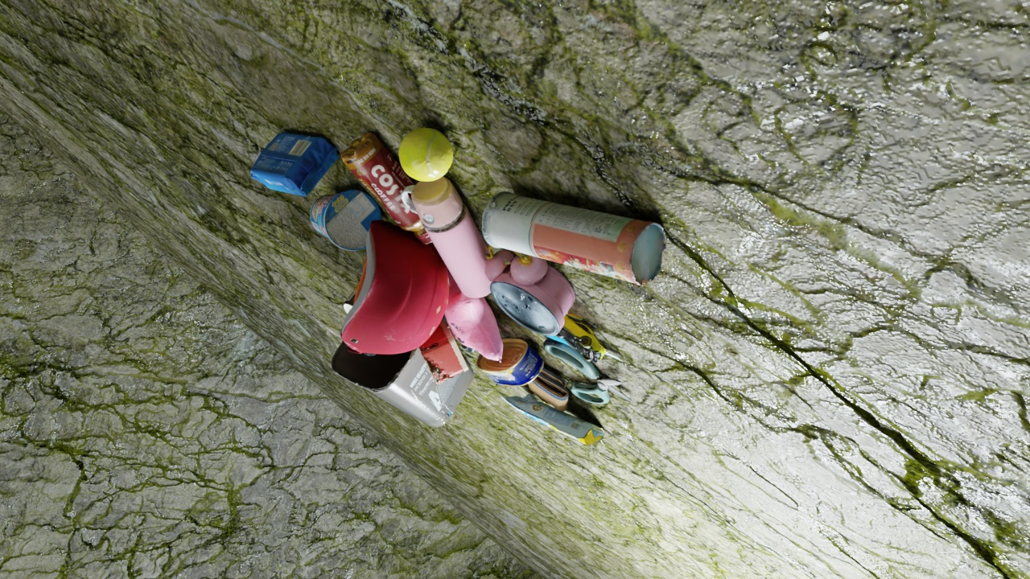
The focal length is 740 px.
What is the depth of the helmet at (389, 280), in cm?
115.8
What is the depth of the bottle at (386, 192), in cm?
104.8
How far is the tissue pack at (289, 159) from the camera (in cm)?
115.0
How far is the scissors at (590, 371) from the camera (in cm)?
122.0
